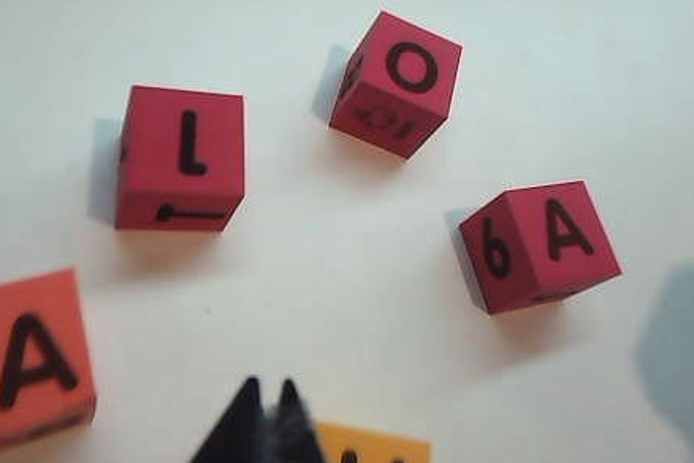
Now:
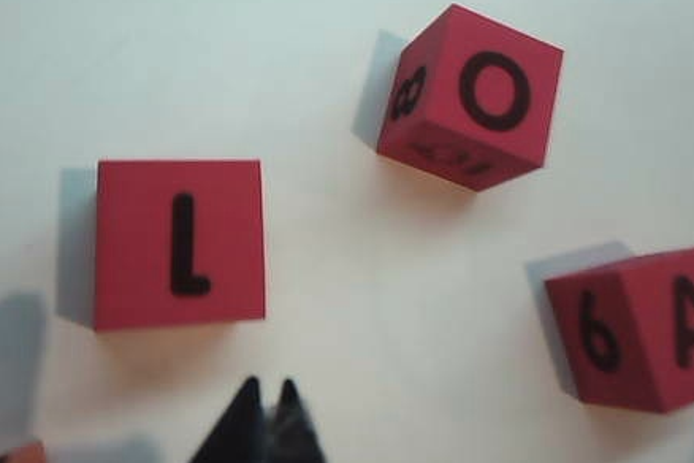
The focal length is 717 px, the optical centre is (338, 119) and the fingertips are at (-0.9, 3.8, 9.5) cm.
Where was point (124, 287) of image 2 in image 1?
[144, 165]
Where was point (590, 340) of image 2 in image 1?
[490, 257]
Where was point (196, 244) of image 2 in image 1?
[198, 143]
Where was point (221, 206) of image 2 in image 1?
[215, 122]
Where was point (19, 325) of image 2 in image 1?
[57, 221]
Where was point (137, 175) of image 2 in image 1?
[157, 96]
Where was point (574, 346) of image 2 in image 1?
[480, 267]
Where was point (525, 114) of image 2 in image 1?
[434, 83]
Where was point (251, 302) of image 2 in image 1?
[235, 183]
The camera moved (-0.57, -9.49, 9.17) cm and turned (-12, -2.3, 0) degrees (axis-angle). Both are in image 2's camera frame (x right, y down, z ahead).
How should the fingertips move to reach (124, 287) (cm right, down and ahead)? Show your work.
In image 1: (144, 165)
Lens distortion: small
Without the rotation = (144, 165) rotated by (12, 2.3, 0) degrees = (173, 14)
Parallax in y = 14 - 287 = -273 px
Pixels from centre = 14 - 119 = -105 px
Depth = (focal length × move down - pixels from centre × move ahead) / parallax = (717 × (-9.49) - (-105) × 9.17) / (-273) = (-6804.33 - (-962.85)) / (-273) = -5841.48 / (-273) = 21.4 cm
Right of the camera = (x - centre x) × depth / focal length = (124 - 338) × 21.4 / 717 = -6.4 cm
Down from the camera = (y - centre y) × depth / focal length = (287 - 119) × 21.4 / 717 = 5.0 cm
From the fingertips = (right, down, depth) - fingertips = (-6.4, 5.0, 21.4) - (-0.9, 3.8, 9.5) = (-5.5, 1.2, 11.9) cm
Between the fingers? no
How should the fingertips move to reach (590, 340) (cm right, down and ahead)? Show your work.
In image 1: (490, 257)
Lens distortion: small
Without the rotation = (490, 257) rotated by (12, 2.3, 0) degrees = (517, 106)
Parallax in y = 106 - 340 = -234 px
Pixels from centre = 106 - 119 = -13 px
Depth = (focal length × move down - pixels from centre × move ahead) / parallax = (717 × (-9.49) - (-13) × 9.17) / (-234) = (-6804.33 - (-119.21)) / (-234) = -6685.12 / (-234) = 28.6 cm
Right of the camera = (x - centre x) × depth / focal length = (590 - 338) × 28.6 / 717 = 10.1 cm
Down from the camera = (y - centre y) × depth / focal length = (340 - 119) × 28.6 / 717 = 8.8 cm
From the fingertips = (right, down, depth) - fingertips = (10.1, 8.8, 28.6) - (-0.9, 3.8, 9.5) = (11.0, 5.0, 19.1) cm
Between the fingers? no
